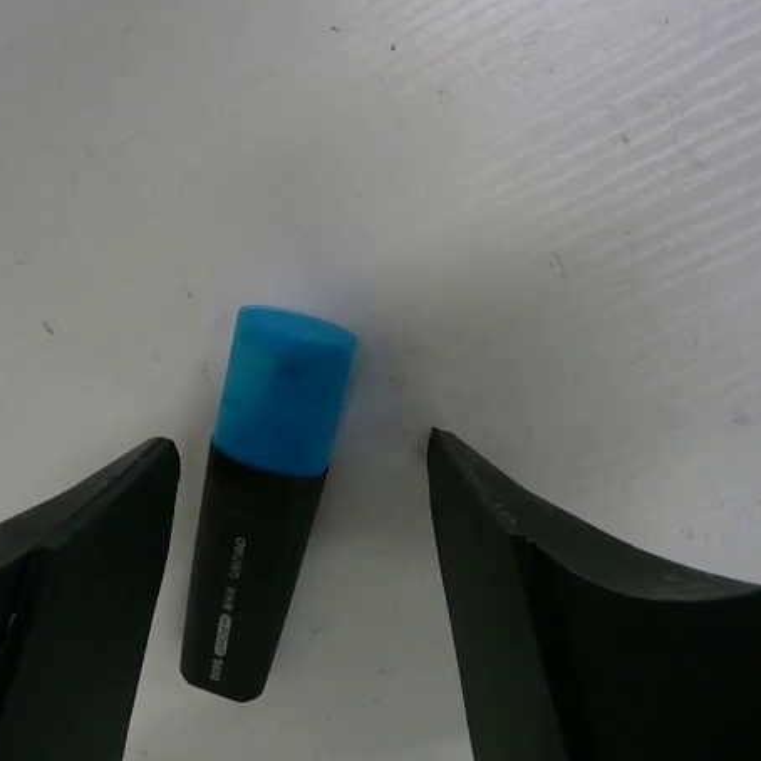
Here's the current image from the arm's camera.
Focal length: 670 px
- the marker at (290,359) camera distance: 5.3 in
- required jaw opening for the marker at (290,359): 1.0 in
